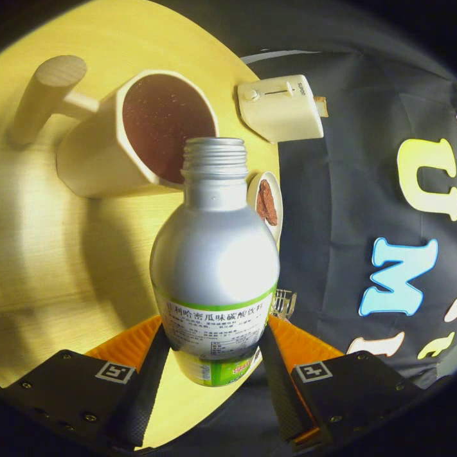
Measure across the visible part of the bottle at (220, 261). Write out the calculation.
True span: about 5.7 cm
Endpoints: (153, 247), (278, 274)
Apparent span = sqrt((278 - 153)^2 + (274 - 247)^2) = 128 px
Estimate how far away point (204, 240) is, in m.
0.079
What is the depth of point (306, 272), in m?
0.675
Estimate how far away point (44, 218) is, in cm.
12.3
